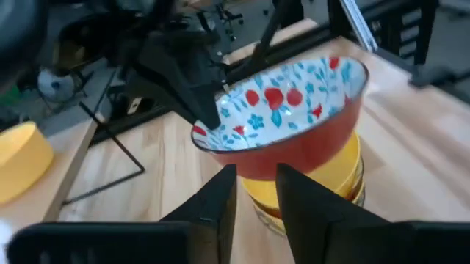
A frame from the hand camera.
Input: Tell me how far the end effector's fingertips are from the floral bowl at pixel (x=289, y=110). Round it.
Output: 11 cm.
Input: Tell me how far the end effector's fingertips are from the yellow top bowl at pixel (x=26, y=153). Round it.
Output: 32 cm.
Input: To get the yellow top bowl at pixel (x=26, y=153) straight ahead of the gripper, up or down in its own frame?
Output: Down.
